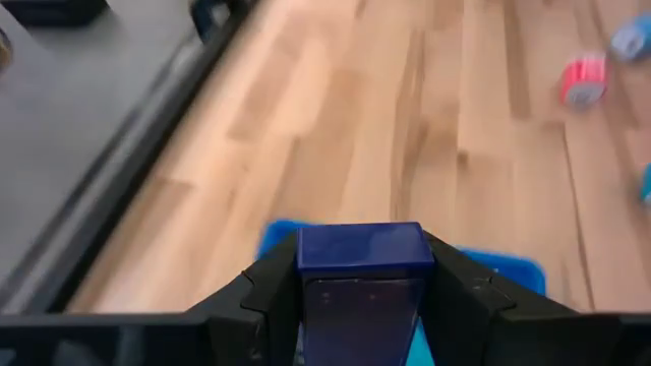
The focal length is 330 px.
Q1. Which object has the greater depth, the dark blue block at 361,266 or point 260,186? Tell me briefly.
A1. Probably point 260,186.

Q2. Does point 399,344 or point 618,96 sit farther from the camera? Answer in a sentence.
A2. Point 618,96 sits farther back.

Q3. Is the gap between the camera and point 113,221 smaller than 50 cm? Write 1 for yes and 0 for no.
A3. 1

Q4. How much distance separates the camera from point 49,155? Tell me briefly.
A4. 153.6 cm from the camera.

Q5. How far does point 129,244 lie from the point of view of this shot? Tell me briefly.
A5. 27.4 cm from the camera.

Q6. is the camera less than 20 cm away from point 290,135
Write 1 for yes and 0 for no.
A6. 0

